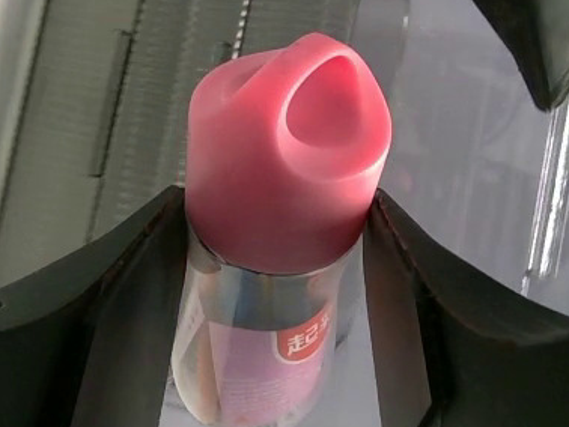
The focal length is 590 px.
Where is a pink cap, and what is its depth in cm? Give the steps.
Position in the image: (291, 128)
Opposite edges: (289, 47), (289, 272)
Span in the image = 272 - 47 = 225 px
Physical span ~ 4.6 cm
Distance from the camera = focal length * physical span / span in the image = 590 * 4.6 / 225 = 12.1 cm
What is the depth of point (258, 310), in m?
0.131
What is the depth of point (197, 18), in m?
0.293
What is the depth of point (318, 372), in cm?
15.5
